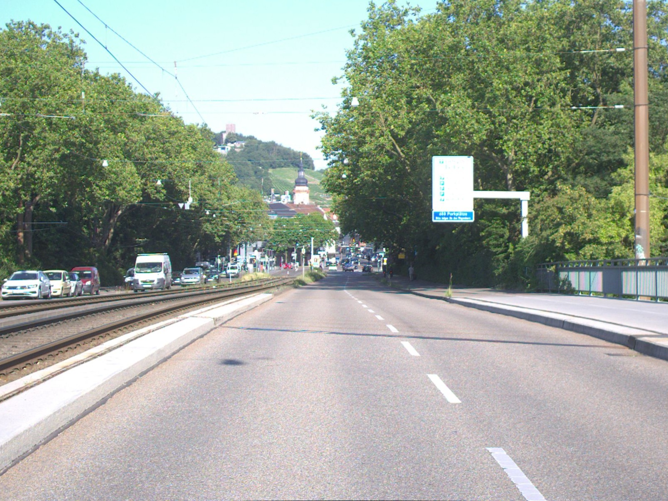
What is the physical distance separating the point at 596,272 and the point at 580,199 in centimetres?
883

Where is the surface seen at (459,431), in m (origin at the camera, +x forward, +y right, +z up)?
(11.26, 0.99, -1.42)

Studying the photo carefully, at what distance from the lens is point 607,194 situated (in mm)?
59282

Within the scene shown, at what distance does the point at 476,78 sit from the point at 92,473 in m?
63.4

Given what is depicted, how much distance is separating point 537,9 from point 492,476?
6193 cm

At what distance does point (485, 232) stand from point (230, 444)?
6922 centimetres

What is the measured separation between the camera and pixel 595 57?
226ft

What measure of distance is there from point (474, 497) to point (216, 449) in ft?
8.23

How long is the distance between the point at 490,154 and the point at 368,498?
6566 cm

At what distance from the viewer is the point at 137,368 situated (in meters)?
15.0

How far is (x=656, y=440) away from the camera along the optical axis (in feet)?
35.9

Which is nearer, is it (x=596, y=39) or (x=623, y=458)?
(x=623, y=458)

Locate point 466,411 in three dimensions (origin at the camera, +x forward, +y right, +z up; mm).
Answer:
(12676, 1170, -1413)

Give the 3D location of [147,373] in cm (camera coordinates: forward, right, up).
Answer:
(1560, -203, -133)

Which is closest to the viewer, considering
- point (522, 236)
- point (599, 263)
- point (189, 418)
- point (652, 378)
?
point (189, 418)

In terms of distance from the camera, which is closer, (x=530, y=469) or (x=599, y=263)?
(x=530, y=469)

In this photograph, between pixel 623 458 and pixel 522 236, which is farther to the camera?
pixel 522 236

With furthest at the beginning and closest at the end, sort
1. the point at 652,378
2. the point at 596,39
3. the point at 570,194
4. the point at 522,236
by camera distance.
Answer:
1. the point at 522,236
2. the point at 596,39
3. the point at 570,194
4. the point at 652,378

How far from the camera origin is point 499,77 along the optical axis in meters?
67.6

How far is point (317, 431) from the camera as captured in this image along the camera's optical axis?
1112cm

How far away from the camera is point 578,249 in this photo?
57805mm

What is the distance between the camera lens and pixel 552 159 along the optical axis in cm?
7061

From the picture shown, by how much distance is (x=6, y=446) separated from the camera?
9122mm
